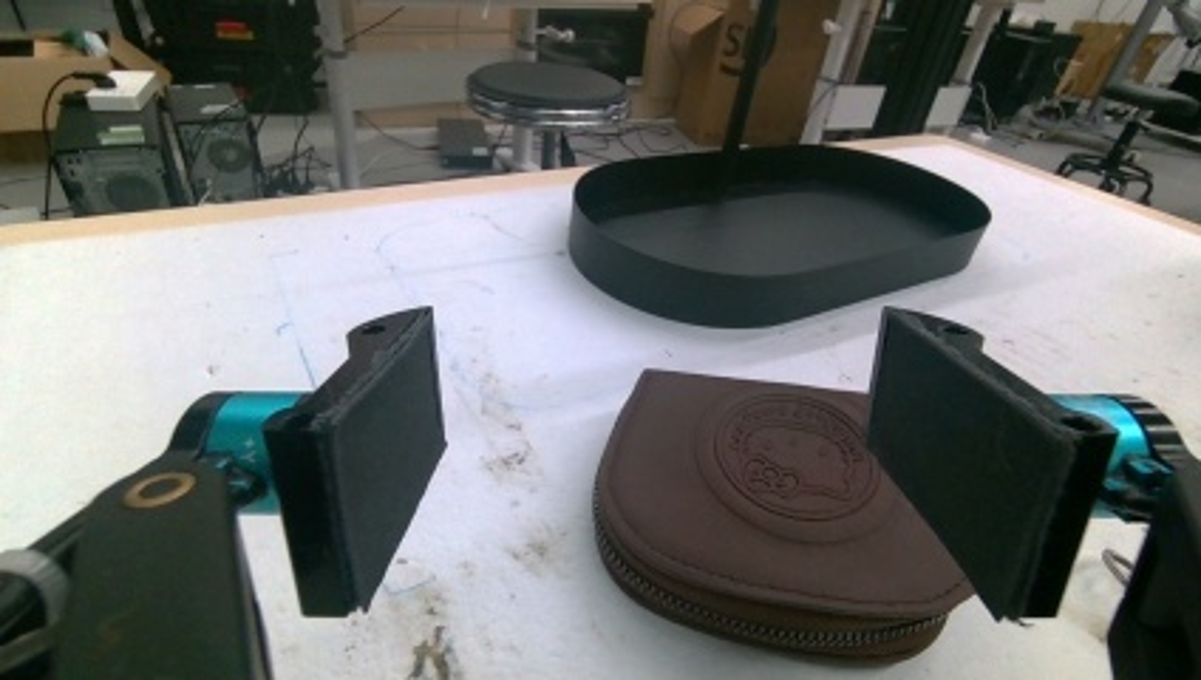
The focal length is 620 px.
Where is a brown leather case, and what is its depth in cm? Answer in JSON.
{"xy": [766, 539], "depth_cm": 16.3}
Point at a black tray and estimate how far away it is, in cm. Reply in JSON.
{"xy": [752, 236], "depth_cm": 39.5}
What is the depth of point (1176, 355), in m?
0.332
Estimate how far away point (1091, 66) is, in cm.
366.3
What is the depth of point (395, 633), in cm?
16.1
